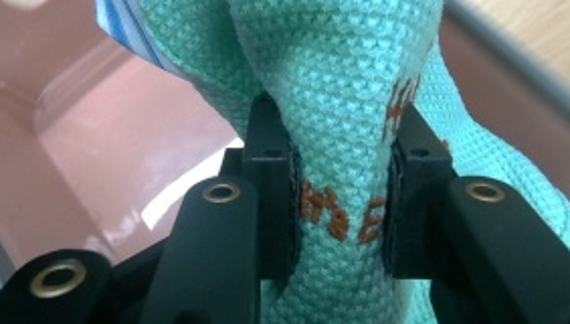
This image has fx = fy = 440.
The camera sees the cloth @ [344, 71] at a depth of 0.076 m.
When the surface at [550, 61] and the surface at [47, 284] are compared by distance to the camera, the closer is the surface at [47, 284].
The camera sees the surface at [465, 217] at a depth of 0.070 m.
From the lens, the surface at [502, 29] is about 0.252 m away.
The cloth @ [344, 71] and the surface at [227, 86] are 0.040 m apart.
